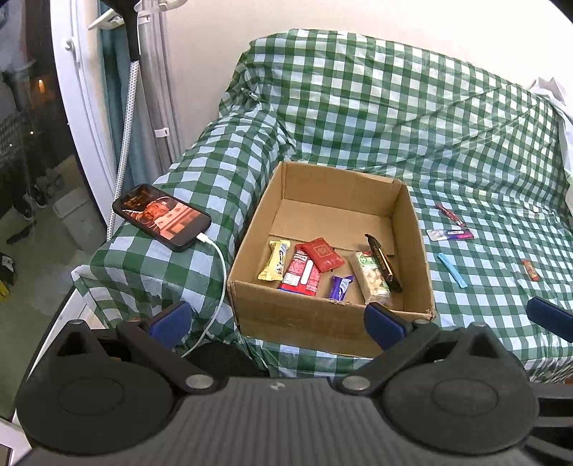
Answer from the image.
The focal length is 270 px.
[request] Tell me the distance from the camera to the surface at 112,251.
1) 18 centimetres
2) 30 centimetres
[reply] 2)
[request] What's the length of the vector from the surface at 291,106 to the surface at 289,146?
1) 13 centimetres
2) 6 centimetres
3) 27 centimetres
[reply] 1)
[request] distance from camera to the surface at 269,246?
1) 73 centimetres
2) 51 centimetres
3) 25 centimetres
4) 36 centimetres
[reply] 2)
[request] What distance separates the surface at 302,344 from the camera?
1) 38 centimetres
2) 54 centimetres
[reply] 1)
[request] Estimate the camera's range to the surface at 289,146.
1) 74 centimetres
2) 140 centimetres
[reply] 1)
[request] Assess if the surface at 415,356 is at a larger distance from the camera than the surface at 291,106.
1) Yes
2) No
[reply] 2)
[request] depth of the surface at 94,97
1) 152 centimetres
2) 70 centimetres
3) 32 centimetres
[reply] 2)
[request] Using depth, how far is the surface at 302,344 from the surface at 112,251?
1) 30 centimetres
2) 18 centimetres
[reply] 1)
